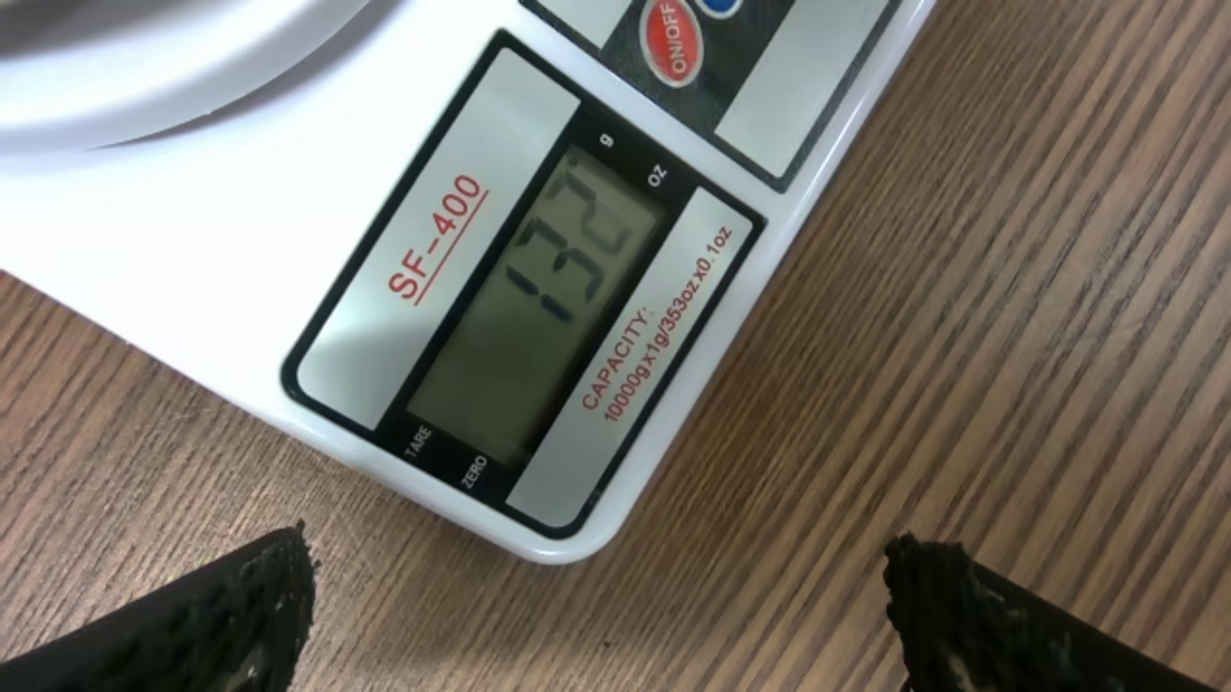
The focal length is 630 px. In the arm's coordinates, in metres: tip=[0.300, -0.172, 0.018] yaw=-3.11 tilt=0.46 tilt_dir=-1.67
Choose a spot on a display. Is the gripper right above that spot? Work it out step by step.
Display: pixel (493, 385)
Going straight down, the gripper lands at: (607, 540)
Error right in the image ≈ -0.019 m
Error up in the image ≈ 0.028 m
Image right, in the arm's axes = (cos(yaw), sin(yaw)) = (cos(-3.11), sin(-3.11)) = (-1.000, -0.032)
Image up, in the arm's axes = (-sin(yaw), cos(yaw)) = (0.032, -1.000)
Move = error right * image right + error up * image up = -0.019 * (-1.000, -0.032) + 0.028 * (0.032, -1.000) = (0.020, -0.027) m
New position = tip + move = (0.300, -0.172) + (0.020, -0.027) = (0.320, -0.199) m
Length of the move = sqrt(0.020^2 + (-0.027)^2) = 0.034 m
Lined up (within 0.02 m)? 0.034 >= 0.02, so no
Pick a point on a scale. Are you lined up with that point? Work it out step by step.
Scale: pixel (443, 252)
Going straight down, the gripper lands at: (607, 540)
Error right in the image ≈ -0.027 m
Error up in the image ≈ 0.049 m
Image right, in the arm's axes = (cos(yaw), sin(yaw)) = (cos(-3.11), sin(-3.11)) = (-1.000, -0.032)
Image up, in the arm's axes = (-sin(yaw), cos(yaw)) = (0.032, -1.000)
Move = error right * image right + error up * image up = -0.027 * (-1.000, -0.032) + 0.049 * (0.032, -1.000) = (0.029, -0.048) m
New position = tip + move = (0.300, -0.172) + (0.029, -0.048) = (0.329, -0.220) m
Length of the move = sqrt(0.029^2 + (-0.048)^2) = 0.056 m
Lined up (within 0.02 m)? 0.056 >= 0.02, so no
